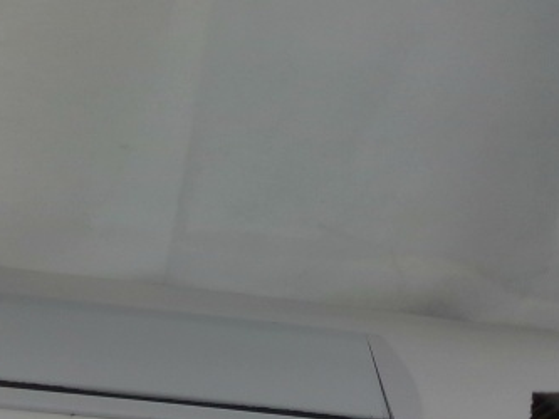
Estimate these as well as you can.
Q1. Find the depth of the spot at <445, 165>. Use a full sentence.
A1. The distance between the lens and the spot at <445, 165> is 0.544 metres.

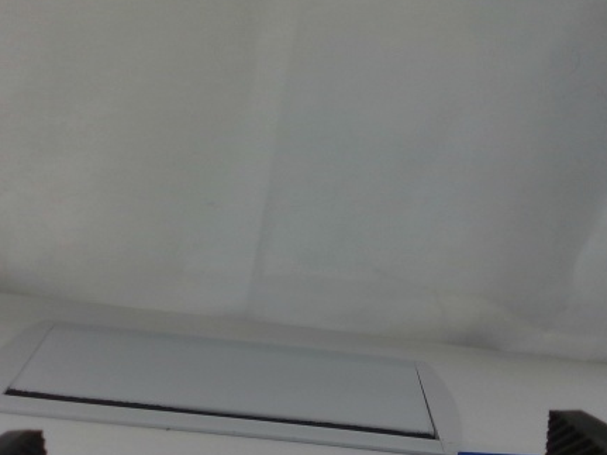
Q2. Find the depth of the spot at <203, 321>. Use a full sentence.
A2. The distance between the lens and the spot at <203, 321> is 0.548 metres.

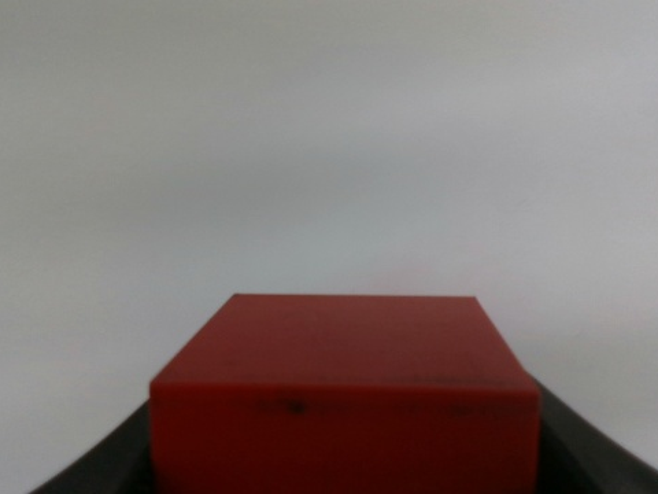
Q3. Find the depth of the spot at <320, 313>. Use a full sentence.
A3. The distance between the lens and the spot at <320, 313> is 0.131 metres.

